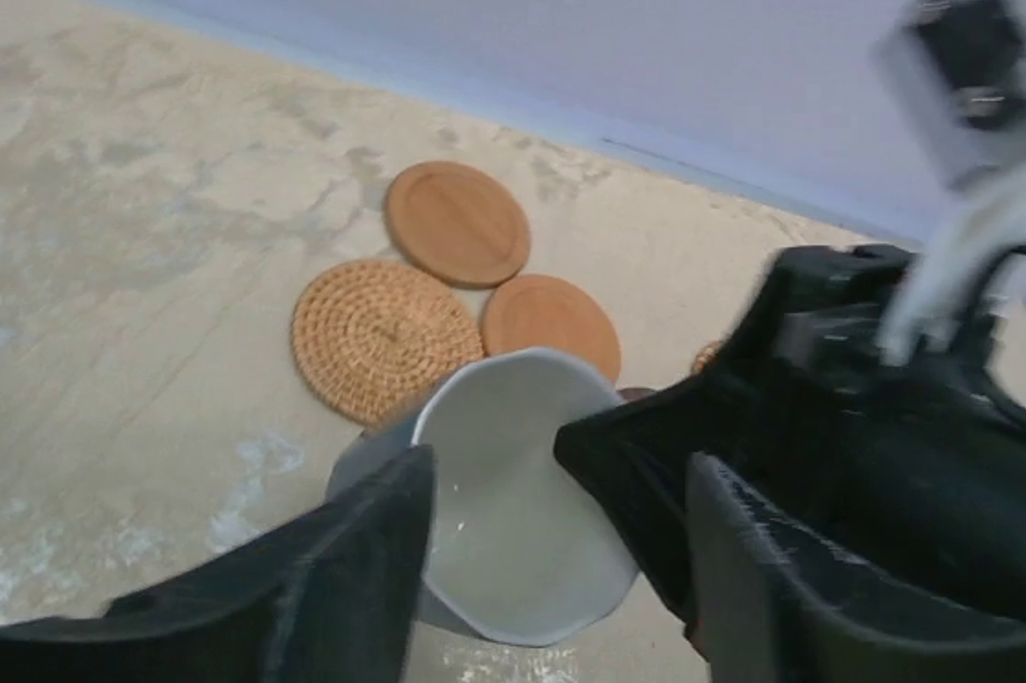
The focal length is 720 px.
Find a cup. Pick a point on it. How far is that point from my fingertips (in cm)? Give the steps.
Where the fingertips would meet: pixel (558, 472), depth ≈ 14.8 cm
Cup: pixel (513, 493), depth ≈ 24.1 cm
Ahead = object depth - fingertip depth = 24.1 - 14.8 = 9.3 cm
Right of the fingertips ≈ -2.0 cm
Down from the fingertips ≈ 2.3 cm
Straight-line distance = √(ahead² + right² + down²) = √(9.3² + (-2.0)² + 2.3²) = 9.8 cm
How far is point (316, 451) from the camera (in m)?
0.329
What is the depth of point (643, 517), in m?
0.205
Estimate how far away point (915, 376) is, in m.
0.144
